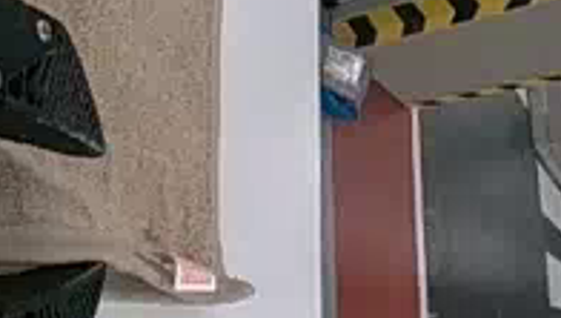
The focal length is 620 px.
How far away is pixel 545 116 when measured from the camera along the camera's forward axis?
6.64 meters

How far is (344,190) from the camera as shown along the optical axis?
7.806 feet

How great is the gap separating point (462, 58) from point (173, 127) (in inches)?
92.85

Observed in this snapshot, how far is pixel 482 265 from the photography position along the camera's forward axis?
400.1cm

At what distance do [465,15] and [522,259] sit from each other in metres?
3.52

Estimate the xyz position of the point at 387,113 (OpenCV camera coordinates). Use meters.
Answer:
(0.506, -0.211, 2.916)

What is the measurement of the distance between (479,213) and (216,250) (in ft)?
13.27

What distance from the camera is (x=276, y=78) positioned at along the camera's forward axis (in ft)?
1.25

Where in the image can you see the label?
(193, 276)

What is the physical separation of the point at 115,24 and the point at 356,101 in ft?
6.47

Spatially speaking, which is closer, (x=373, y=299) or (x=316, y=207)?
(x=316, y=207)

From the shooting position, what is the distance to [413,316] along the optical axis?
9.287 ft

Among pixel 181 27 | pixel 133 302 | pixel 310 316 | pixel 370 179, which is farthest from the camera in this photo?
pixel 370 179

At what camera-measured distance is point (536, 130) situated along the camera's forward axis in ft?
21.12

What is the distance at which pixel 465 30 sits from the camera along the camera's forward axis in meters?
2.26

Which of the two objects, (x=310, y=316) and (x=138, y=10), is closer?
(x=138, y=10)

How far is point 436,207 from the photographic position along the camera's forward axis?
3355mm

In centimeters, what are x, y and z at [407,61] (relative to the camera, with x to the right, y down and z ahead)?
(51.6, -38.9, 251.1)
